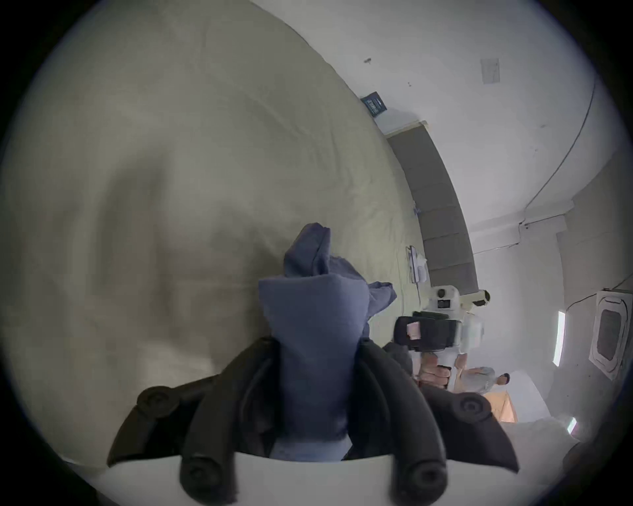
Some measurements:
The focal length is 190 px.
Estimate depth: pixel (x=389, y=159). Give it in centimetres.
82 centimetres

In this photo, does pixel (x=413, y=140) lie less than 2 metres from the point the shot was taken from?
yes

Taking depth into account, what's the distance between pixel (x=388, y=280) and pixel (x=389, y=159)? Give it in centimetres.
70 centimetres

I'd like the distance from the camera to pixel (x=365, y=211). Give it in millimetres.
371 millimetres

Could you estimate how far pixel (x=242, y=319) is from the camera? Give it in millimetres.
124 millimetres

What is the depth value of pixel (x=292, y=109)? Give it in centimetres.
22 centimetres

